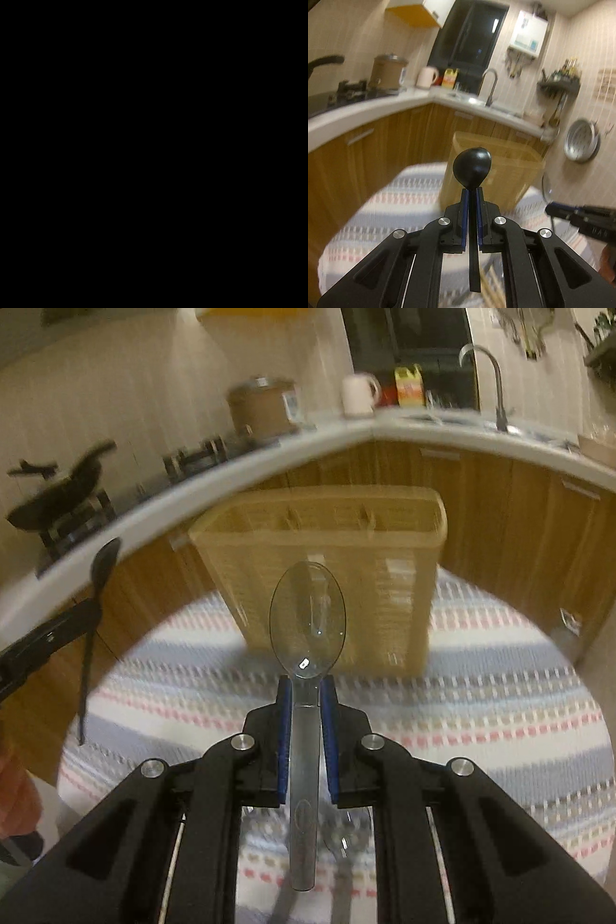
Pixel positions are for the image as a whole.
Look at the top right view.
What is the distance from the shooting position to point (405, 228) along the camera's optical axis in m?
0.223

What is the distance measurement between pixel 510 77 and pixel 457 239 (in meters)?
1.715

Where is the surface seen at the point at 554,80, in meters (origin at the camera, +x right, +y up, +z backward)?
(0.704, 0.580, -0.863)

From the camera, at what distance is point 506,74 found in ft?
4.630

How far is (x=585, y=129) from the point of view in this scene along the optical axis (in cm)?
66.1

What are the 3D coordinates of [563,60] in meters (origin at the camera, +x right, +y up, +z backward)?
(1.036, 1.003, -1.006)

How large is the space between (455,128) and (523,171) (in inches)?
37.24

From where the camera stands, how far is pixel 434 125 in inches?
45.51

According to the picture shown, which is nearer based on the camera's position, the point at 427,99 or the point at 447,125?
the point at 427,99

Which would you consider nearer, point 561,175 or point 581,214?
point 581,214

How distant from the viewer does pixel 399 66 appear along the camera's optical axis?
0.798 m

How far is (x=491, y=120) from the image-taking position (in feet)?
3.548

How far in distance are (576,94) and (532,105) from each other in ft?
1.862

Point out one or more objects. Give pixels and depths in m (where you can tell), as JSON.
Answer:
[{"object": "striped mat", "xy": [390, 213], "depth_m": 0.238}, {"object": "tiled wall", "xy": [615, 118]}, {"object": "black spoon", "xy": [472, 169], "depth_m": 0.124}, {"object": "white counter", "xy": [354, 116], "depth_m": 0.349}, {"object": "basket", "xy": [508, 170], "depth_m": 0.237}]

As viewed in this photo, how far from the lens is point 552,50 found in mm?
1051

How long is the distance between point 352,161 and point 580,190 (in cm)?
109.7

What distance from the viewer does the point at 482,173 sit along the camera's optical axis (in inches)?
4.91

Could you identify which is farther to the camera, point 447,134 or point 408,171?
point 447,134
